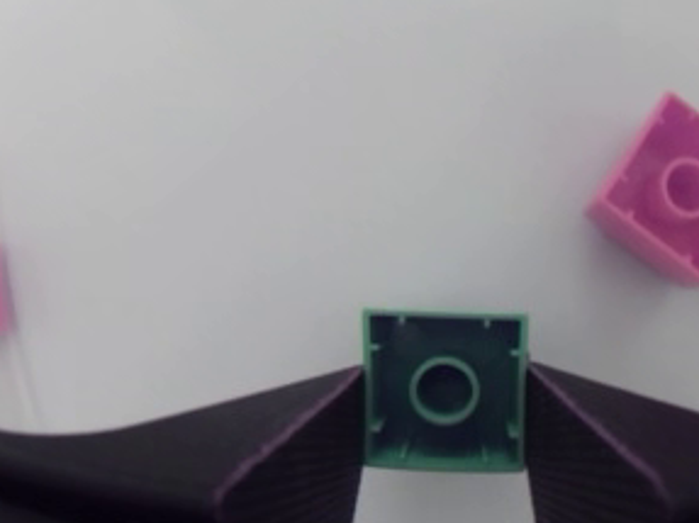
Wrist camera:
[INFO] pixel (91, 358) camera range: 15.6 cm
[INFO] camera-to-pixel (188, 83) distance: 15.3 cm
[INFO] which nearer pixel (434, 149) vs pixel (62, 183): pixel (434, 149)
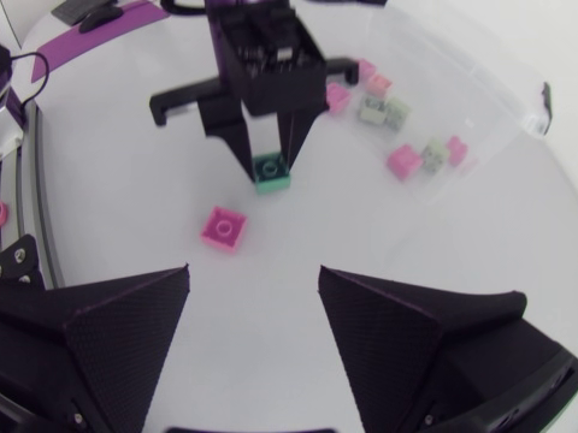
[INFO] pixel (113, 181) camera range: 25.7 cm
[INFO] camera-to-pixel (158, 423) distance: 16.2 cm
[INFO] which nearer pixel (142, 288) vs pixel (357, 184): pixel (142, 288)
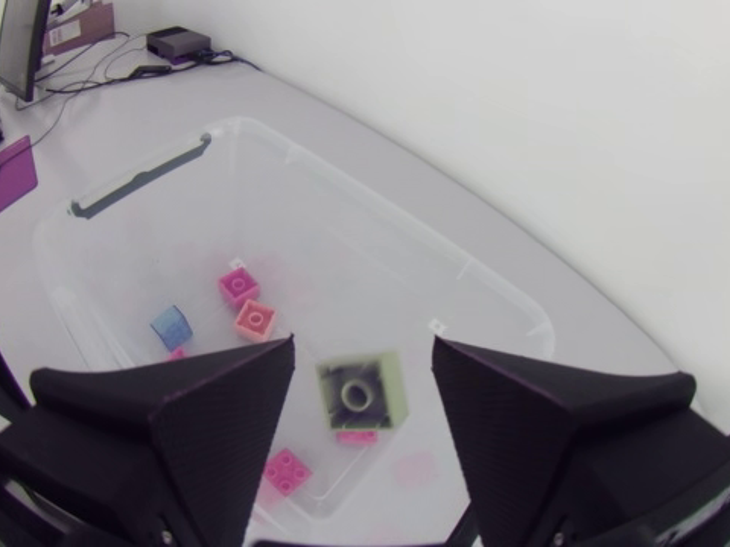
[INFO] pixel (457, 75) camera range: 45.9 cm
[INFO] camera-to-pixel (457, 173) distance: 56.5 cm
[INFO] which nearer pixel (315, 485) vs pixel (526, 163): pixel (315, 485)
